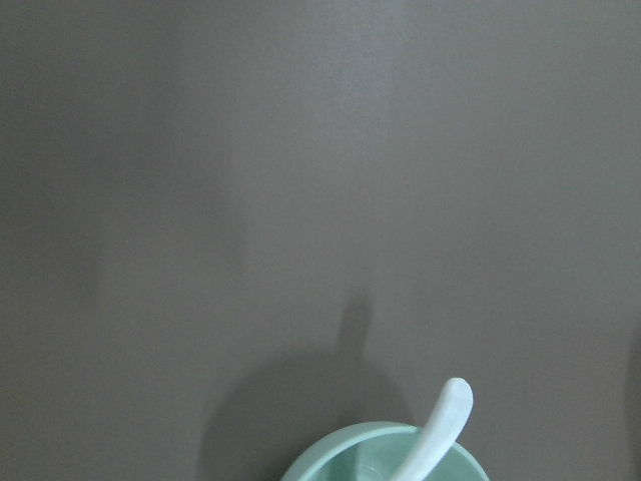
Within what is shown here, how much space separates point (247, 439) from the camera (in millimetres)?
258

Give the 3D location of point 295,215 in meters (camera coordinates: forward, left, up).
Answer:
(0.274, 0.015, 0.016)

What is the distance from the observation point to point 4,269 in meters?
0.225

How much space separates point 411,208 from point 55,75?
21.3cm

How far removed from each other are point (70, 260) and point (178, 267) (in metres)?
0.052

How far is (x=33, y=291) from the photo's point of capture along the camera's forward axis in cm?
22.9

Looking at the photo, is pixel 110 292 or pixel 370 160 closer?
pixel 110 292

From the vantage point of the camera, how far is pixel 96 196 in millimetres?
240

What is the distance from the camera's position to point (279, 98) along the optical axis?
0.901ft

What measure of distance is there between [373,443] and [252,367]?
7.9cm

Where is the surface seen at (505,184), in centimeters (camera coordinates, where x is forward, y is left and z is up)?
(32.4, -12.8, 4.1)

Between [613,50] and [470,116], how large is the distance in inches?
6.04

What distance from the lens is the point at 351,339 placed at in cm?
28.1

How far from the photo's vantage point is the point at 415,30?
30.7cm

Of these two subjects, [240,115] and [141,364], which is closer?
[141,364]

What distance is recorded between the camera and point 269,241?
0.268 meters

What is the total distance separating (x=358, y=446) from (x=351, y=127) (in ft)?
0.613

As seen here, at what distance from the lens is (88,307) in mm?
236

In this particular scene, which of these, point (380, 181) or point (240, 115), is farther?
point (380, 181)

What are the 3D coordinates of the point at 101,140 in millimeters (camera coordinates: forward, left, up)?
(243, 114, 53)

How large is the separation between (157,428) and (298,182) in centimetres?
15.4

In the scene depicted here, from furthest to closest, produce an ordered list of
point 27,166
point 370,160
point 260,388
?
point 370,160, point 260,388, point 27,166

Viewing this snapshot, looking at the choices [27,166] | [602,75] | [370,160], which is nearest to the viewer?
[27,166]
